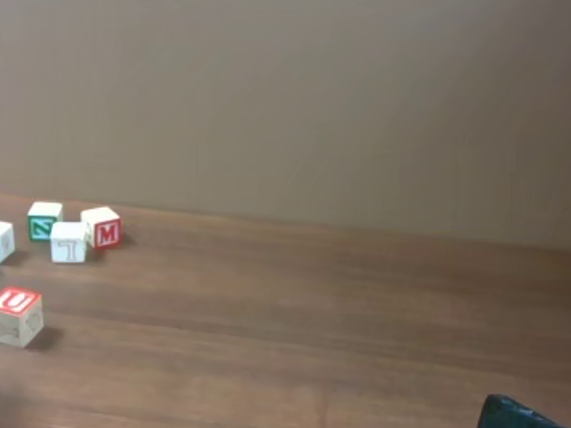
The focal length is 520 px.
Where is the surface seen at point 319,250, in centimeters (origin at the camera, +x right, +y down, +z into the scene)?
(3.5, 4.0, 58.5)

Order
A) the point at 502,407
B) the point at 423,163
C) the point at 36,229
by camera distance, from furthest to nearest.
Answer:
the point at 423,163 > the point at 36,229 > the point at 502,407

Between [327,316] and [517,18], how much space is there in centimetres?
36.4

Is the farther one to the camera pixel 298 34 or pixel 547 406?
pixel 298 34

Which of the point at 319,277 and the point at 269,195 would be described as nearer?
the point at 319,277

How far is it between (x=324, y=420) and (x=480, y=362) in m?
0.16

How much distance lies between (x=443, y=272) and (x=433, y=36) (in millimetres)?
248

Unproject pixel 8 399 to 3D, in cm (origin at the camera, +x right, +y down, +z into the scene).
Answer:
(-18.0, 12.1, 31.7)

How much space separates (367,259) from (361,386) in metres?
0.21

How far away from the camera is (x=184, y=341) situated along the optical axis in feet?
1.32

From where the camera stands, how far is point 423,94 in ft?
1.94

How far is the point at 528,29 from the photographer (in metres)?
0.57

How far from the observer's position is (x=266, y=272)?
0.52 meters

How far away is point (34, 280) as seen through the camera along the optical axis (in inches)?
17.59

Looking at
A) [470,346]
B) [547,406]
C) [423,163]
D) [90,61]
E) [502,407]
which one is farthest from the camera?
[423,163]

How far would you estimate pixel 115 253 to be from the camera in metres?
0.51

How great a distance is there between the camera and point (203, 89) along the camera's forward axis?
0.57 m

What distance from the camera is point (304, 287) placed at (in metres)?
0.51

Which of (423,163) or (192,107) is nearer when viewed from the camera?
(192,107)

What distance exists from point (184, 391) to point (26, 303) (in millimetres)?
135

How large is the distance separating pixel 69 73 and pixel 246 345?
1.188 feet

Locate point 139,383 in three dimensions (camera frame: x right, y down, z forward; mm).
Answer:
(-102, 119, 352)

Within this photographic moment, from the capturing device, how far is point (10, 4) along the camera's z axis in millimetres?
521
